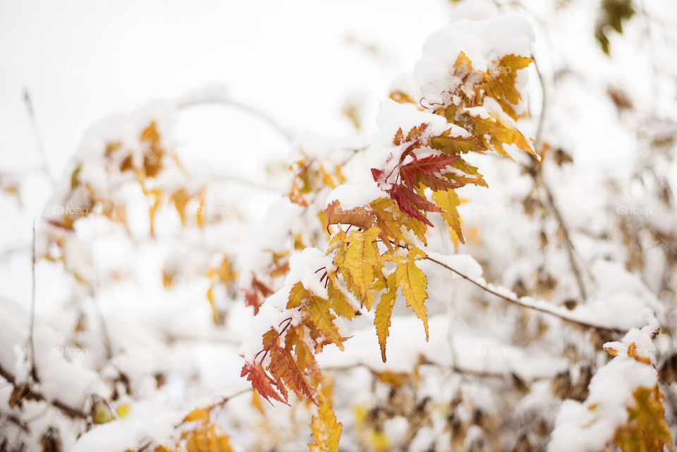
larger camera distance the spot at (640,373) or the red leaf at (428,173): the spot at (640,373)
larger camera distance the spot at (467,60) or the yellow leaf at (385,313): the spot at (467,60)
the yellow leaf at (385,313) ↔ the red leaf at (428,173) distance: 9.0 centimetres
